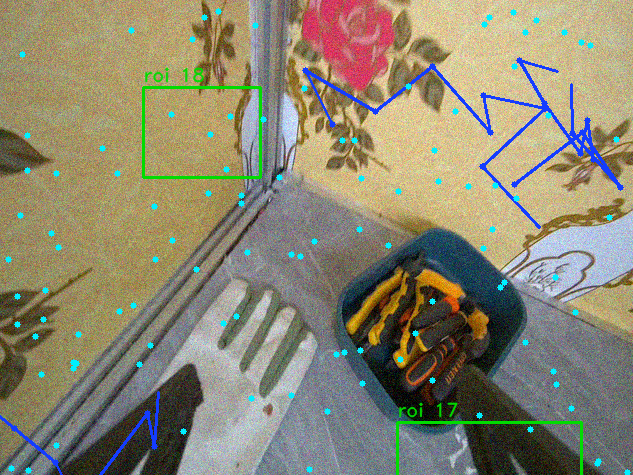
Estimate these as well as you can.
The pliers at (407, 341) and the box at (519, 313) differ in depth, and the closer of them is the pliers.
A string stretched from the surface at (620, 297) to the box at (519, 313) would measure 9.4 inches.
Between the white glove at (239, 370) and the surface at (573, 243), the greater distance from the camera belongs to the surface at (573, 243).
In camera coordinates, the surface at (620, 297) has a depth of 16.3 inches.
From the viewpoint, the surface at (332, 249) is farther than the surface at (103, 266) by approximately 5.4 inches.
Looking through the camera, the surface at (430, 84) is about 13.1 inches away.
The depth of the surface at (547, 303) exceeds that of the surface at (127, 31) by 9.2 inches.
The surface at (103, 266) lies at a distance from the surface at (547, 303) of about 25.5 inches.
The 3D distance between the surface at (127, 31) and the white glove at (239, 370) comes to 12.3 inches.
